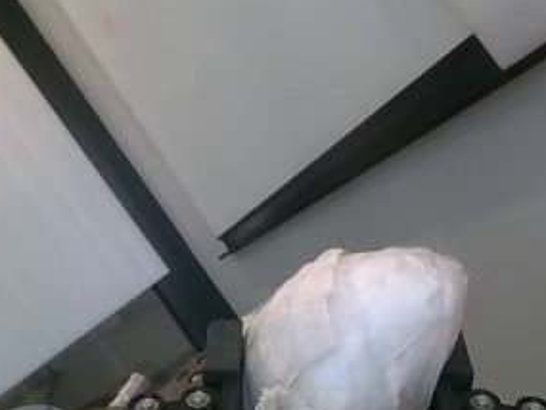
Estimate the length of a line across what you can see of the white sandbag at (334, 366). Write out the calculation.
Real size ≈ 4.0 cm
Endpoints: (246, 363), (439, 371)
Size in pixels = √((439 - 246)² + (371 - 363)²) = 193 px
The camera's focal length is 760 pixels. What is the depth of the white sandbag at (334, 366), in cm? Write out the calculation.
Depth = focal length · real size / size in pixels = 760 · 4.0 / 193 = 15.8 cm
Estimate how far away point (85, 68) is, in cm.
217.3
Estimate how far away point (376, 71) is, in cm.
90.3
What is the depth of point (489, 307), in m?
1.018
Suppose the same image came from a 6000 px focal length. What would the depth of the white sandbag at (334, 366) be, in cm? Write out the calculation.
Depth = focal length · real size / size in pixels = 6000 · 4.0 / 193 = 124.4 cm
